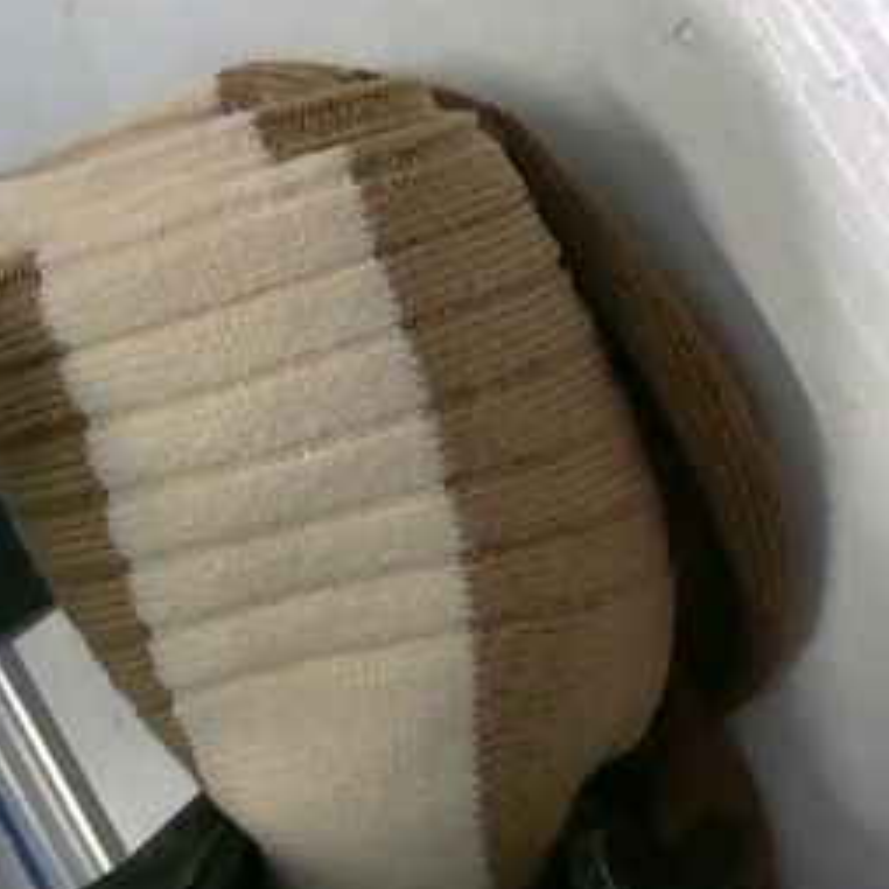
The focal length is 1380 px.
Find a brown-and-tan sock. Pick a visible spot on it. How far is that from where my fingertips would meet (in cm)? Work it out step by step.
Where the fingertips would meet: pixel (424, 770), depth: about 14.9 cm
Brown-and-tan sock: pixel (285, 376), depth: about 9.8 cm
Ahead = object depth - fingertip depth = 9.8 - 14.9 = -5.1 cm
Right of the fingertips: about -0.8 cm
Down from the fingertips: about -3.4 cm
Distance = sqrt(ahead^2 + right^2 + down^2) = sqrt((-5.1)^2 + (-0.8)^2 + (-3.4)^2) = 6.2 cm
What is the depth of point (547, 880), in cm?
11.4
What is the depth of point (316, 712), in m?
0.10
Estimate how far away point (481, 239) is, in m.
0.10
